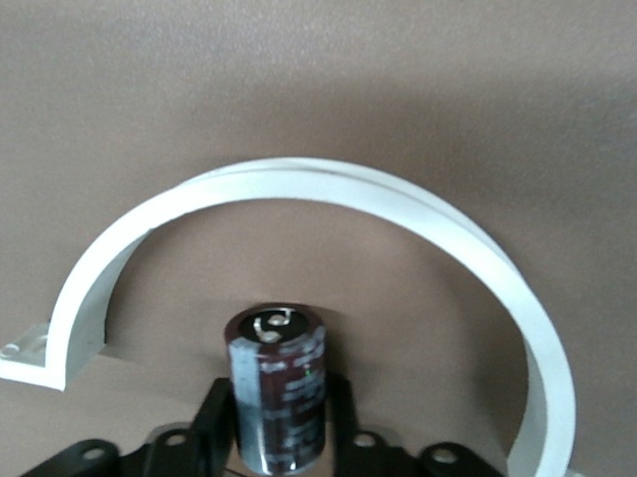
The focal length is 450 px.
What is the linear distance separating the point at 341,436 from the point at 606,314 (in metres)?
0.086

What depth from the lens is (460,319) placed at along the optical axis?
0.141 metres

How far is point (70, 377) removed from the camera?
143 millimetres

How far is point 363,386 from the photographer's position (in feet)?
0.507

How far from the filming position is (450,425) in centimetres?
15.5

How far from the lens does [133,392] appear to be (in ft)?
0.558

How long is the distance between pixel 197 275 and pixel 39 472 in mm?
69

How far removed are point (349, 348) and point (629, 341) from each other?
0.278 ft

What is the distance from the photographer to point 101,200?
0.145 meters

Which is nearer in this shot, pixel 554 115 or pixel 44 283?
pixel 554 115

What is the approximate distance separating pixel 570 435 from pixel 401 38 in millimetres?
117

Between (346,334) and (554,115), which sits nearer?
(554,115)

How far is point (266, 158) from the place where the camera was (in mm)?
133

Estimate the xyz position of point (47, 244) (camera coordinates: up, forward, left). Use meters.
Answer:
(-0.002, 0.153, 0.094)

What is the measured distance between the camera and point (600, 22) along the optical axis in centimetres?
11.1

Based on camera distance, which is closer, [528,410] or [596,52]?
[596,52]

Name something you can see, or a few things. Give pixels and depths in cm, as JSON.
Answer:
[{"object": "dark cylindrical capacitor", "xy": [278, 375], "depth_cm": 12.7}]

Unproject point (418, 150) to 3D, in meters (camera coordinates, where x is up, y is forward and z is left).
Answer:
(0.024, 0.127, -0.028)
